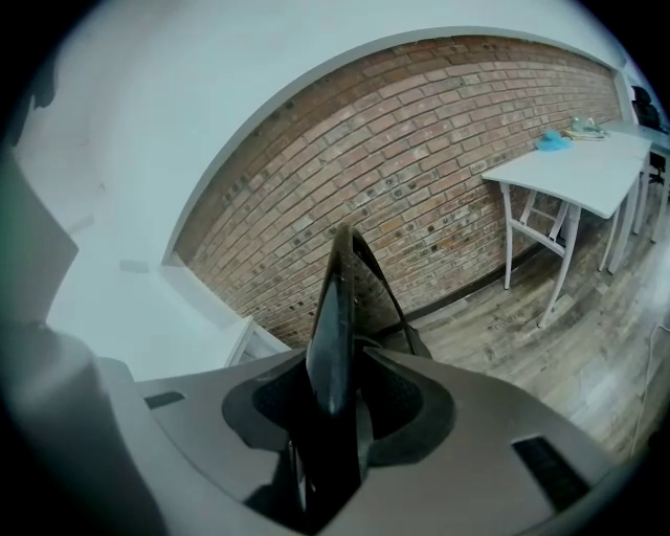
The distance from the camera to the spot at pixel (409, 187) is 0.616 metres.
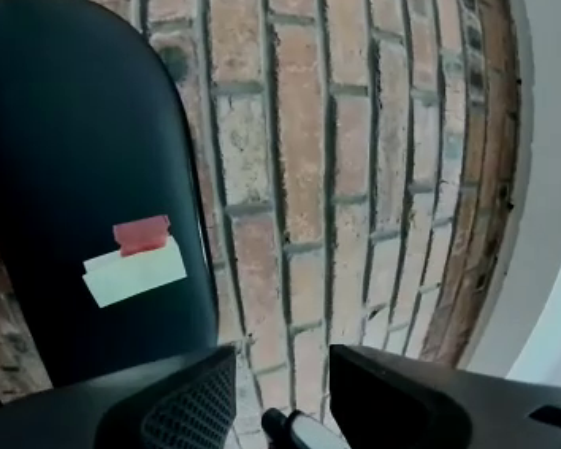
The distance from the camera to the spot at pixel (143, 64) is 0.149 metres.
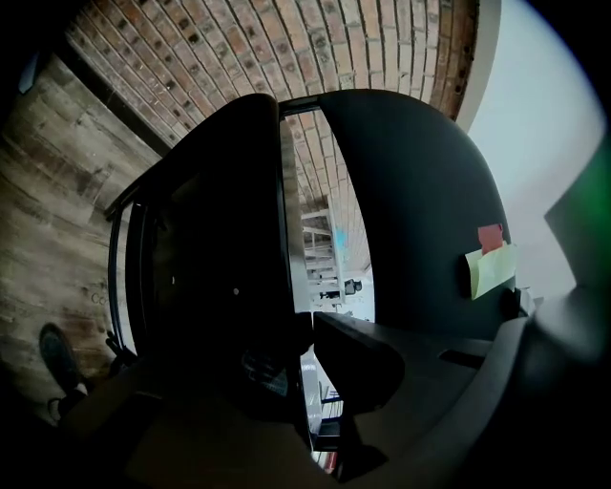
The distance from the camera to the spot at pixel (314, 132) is 0.531 metres.
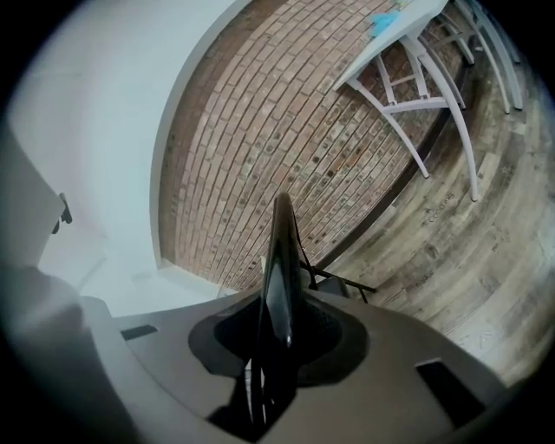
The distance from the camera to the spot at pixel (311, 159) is 0.639 metres.
